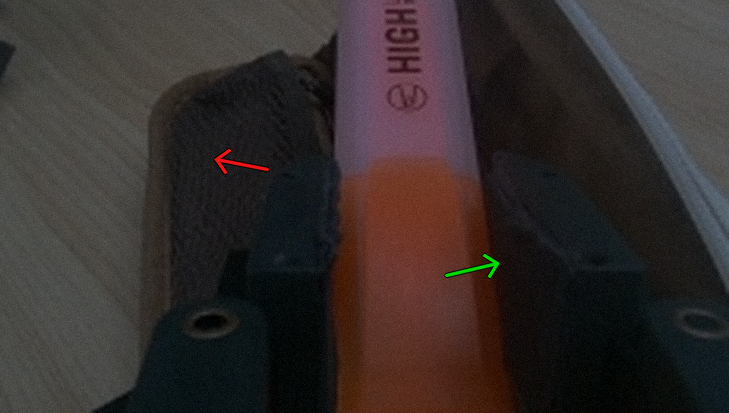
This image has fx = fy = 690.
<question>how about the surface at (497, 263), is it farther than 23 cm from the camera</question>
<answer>No.</answer>
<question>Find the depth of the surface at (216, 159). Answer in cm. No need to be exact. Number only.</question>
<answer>21</answer>
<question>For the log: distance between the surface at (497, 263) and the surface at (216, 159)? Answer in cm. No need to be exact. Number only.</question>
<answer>14</answer>
